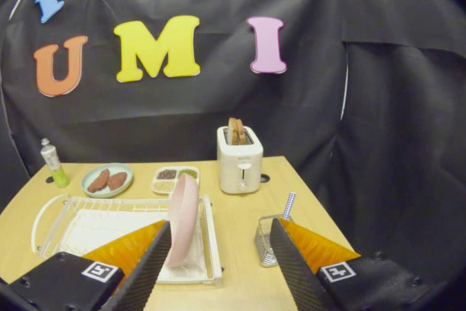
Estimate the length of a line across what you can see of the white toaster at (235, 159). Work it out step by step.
Actual span ~ 12.7 cm
Opposite edges: (217, 160), (261, 159)
Span in the image = sqrt((261 - 217)**2 + (160 - 159)**2) = 44 px
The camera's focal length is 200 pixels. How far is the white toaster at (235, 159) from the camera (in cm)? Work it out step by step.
Depth = focal length * actual span / span in the image = 200 * 12.7 / 44 = 57.7 cm
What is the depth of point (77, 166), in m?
0.744
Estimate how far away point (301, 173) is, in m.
1.058
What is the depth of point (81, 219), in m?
0.428
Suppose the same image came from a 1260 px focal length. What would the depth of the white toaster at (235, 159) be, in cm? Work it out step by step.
Depth = focal length * actual span / span in the image = 1260 * 12.7 / 44 = 363.7 cm
